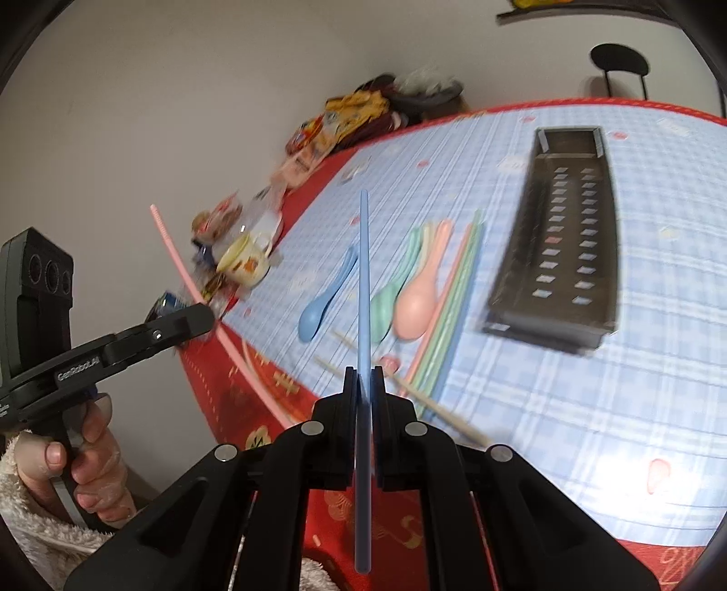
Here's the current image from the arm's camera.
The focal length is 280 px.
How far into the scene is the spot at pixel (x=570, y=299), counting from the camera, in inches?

7.1 inches

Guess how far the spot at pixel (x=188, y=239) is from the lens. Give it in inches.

31.1 inches

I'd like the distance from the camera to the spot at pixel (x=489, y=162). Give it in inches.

13.6 inches

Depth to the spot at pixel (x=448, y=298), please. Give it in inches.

10.1 inches

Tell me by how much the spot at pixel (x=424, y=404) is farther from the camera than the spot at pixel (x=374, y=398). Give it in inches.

4.2 inches

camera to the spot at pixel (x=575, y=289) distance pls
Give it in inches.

7.2 inches

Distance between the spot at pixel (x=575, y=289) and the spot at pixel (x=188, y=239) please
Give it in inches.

39.0 inches

